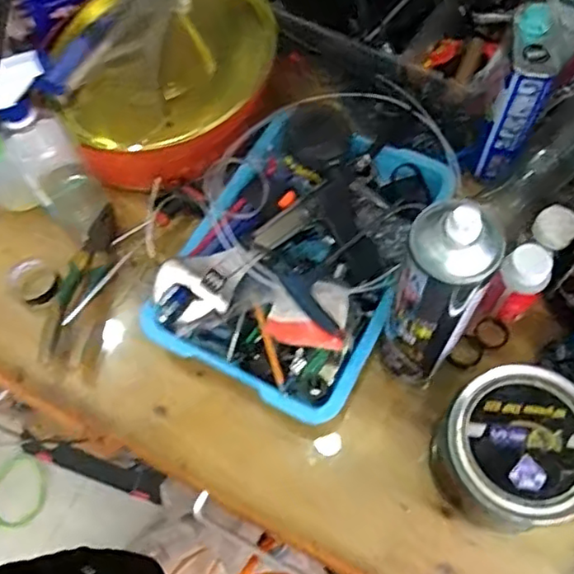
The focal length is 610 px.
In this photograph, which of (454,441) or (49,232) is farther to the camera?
(49,232)

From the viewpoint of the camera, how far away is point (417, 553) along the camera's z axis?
1.778 ft

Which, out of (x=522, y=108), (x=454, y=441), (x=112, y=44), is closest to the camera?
(x=454, y=441)

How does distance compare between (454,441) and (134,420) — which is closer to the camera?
(454,441)

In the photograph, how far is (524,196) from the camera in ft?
2.14

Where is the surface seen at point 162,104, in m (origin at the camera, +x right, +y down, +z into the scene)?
(-0.141, -0.208, 0.696)

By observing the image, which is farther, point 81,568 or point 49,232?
point 49,232

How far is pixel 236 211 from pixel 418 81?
0.28 metres

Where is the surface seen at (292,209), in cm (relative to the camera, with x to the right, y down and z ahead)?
(0.6, -8.3, 65.7)

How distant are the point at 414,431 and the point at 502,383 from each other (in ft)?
0.43

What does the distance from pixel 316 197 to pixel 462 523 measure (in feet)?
1.16

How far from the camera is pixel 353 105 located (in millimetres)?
742

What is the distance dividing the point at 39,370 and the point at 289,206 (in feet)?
1.03

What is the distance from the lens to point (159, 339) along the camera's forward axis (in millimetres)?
605

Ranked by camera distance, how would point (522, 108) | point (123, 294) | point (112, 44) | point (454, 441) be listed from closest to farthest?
point (454, 441), point (522, 108), point (123, 294), point (112, 44)

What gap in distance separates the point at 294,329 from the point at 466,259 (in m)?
0.23

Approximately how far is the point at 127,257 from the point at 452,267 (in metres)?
0.39

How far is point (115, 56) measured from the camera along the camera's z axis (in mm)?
742

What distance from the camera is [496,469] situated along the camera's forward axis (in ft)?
1.59

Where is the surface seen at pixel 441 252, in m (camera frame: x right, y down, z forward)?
(0.104, -0.023, 0.411)

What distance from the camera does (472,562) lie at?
1.769ft

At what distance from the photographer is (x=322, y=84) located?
791mm

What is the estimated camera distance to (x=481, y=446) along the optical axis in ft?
1.62
